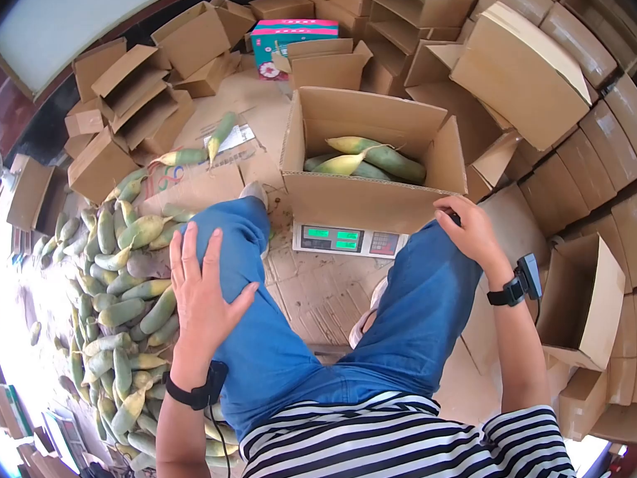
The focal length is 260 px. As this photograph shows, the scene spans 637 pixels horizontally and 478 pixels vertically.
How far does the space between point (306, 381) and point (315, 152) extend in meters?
0.562

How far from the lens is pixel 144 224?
0.653 m

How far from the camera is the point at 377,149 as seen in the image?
1.883 feet

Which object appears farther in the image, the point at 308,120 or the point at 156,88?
the point at 156,88

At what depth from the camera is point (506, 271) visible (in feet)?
0.957

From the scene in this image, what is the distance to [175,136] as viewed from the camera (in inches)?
34.67

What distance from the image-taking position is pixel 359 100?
1.516ft

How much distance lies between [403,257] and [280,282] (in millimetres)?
424

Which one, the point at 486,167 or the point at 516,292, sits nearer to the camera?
the point at 516,292

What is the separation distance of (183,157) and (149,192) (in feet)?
0.674

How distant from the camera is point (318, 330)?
71.3 centimetres

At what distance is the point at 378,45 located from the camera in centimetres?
77.8

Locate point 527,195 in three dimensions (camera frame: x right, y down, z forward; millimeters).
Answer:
(894, -191, 815)

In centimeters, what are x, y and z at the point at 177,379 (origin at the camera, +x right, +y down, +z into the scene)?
(-17.9, 17.5, 25.0)

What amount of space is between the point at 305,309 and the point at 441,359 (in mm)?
440

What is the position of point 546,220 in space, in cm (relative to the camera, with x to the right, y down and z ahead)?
(95.4, -8.4, 75.1)

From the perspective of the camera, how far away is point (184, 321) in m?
0.273

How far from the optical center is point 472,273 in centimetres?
35.1

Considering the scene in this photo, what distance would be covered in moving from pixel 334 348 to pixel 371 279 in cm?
23.7

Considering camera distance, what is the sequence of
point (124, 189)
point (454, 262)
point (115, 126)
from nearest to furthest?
1. point (454, 262)
2. point (115, 126)
3. point (124, 189)

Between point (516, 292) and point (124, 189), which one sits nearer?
point (516, 292)

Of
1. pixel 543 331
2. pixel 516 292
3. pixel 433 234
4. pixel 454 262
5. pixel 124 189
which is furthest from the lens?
pixel 124 189

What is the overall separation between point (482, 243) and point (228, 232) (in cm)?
35.8
